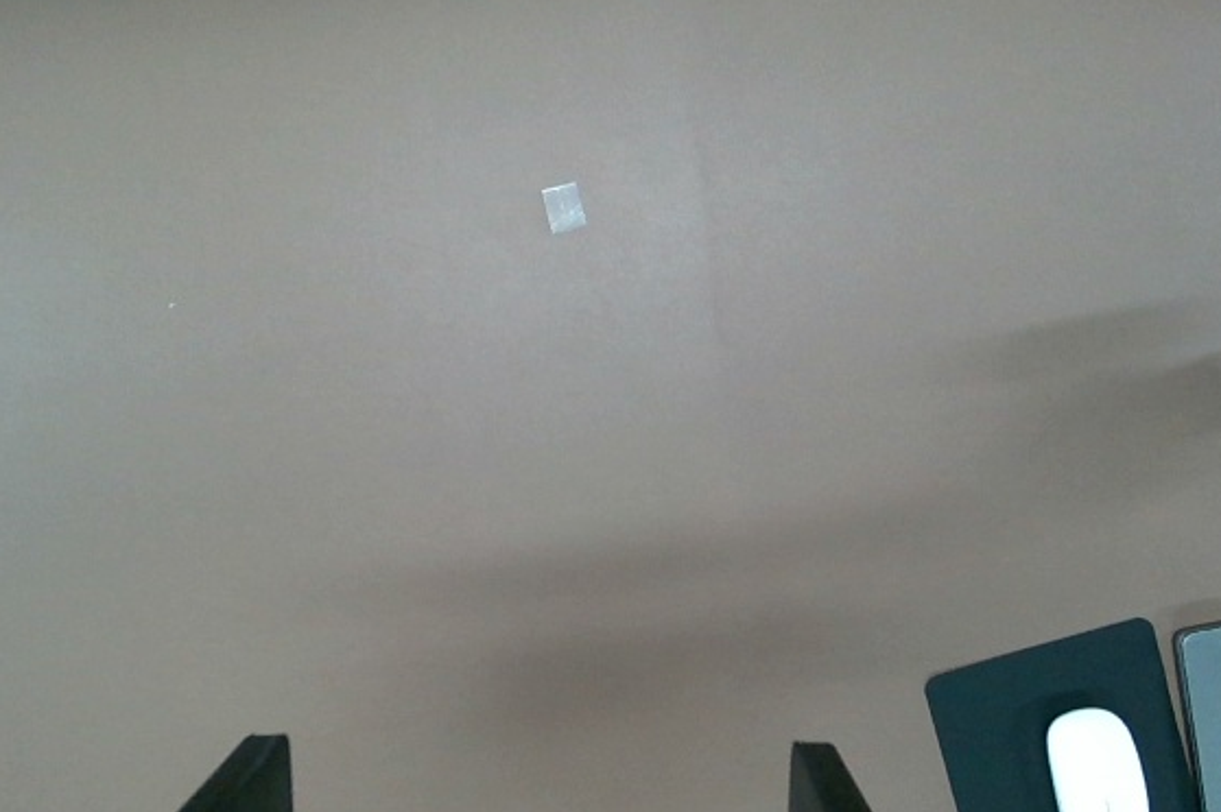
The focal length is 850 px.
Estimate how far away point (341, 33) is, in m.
0.560
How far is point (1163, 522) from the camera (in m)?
0.575
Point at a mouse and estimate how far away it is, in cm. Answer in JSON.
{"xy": [1097, 784], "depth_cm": 57.2}
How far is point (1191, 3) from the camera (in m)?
0.540
